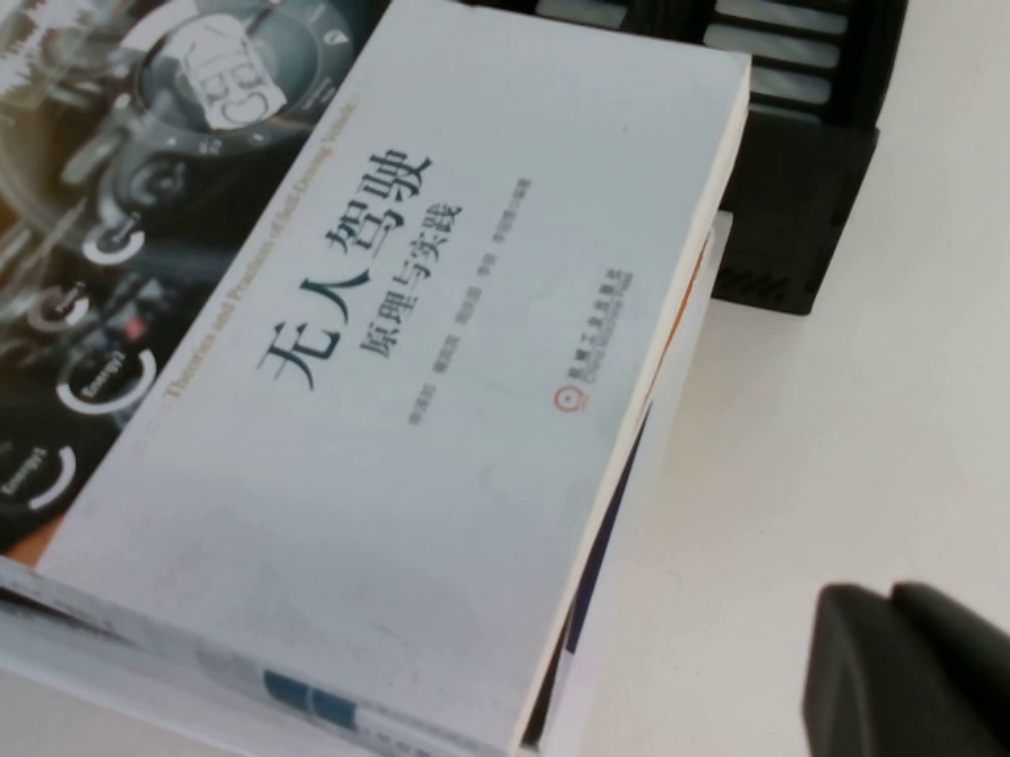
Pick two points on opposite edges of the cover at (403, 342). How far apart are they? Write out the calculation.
True span ≈ 15.5 cm
Endpoints: (54, 217), (636, 426)
Span in the image = √((636 − 54)² + (426 − 217)²) = 618 px
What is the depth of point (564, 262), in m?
0.225
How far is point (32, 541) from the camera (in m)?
0.196
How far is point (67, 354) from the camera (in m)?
0.220
